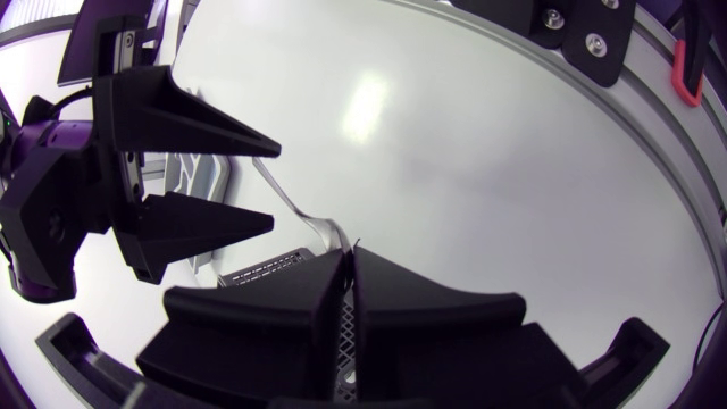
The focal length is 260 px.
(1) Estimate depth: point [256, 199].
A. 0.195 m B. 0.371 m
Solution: B
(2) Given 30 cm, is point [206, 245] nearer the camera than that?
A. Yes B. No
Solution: A
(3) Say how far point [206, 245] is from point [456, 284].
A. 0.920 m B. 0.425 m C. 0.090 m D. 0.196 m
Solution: D
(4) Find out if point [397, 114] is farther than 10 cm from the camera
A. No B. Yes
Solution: B
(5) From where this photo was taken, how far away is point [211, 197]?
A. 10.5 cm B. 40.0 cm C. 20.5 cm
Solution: B
